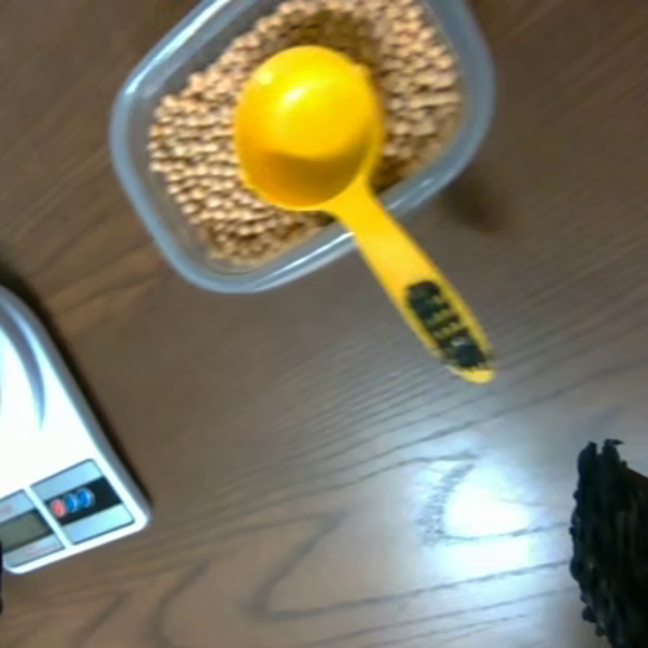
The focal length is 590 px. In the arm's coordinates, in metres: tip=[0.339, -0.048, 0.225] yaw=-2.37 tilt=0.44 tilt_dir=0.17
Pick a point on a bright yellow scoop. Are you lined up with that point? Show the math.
Bright yellow scoop: at (310, 116)
Going straight down, the gripper lands at: (425, 311)
Offset right in the picture ≈ -0.046 m
Offset up in the picture ≈ 0.092 m
Picture right, in the arm's axes = (cos(yaw), sin(yaw)) = (cos(-2.37), sin(-2.37)) = (-0.717, -0.697)
Picture up, in the arm's axes = (-sin(yaw), cos(yaw)) = (0.697, -0.717)
Move = offset right × picture right + offset up × picture up = -0.046 × (-0.717, -0.697) + 0.092 × (0.697, -0.717) = (0.097, -0.034) m
New position = tip + move = (0.339, -0.048) + (0.097, -0.034) = (0.436, -0.082) m
Distance to move = √(0.097² + (-0.034)²) = 0.103 m
Lined up (within 0.02 m)? 0.103 ≥ 0.02, so no
